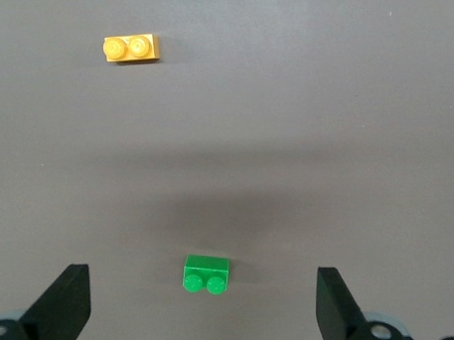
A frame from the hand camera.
As the camera sees it, are both 'the gripper isn't right of the yellow block seen at (119,48)' and 'the yellow block seen at (119,48) isn't left of the gripper' true?
1. yes 2. no
2. no
Moving the center of a region of interest from the yellow block seen at (119,48) over to the green brick seen at (205,273), is the horizontal move to the right or left?
1. right 2. left
1. right
If a scanner read this picture from top to bottom, which of the yellow block seen at (119,48) or the green brick seen at (205,273) would get scanned first?
1. the green brick 2. the yellow block
2. the yellow block
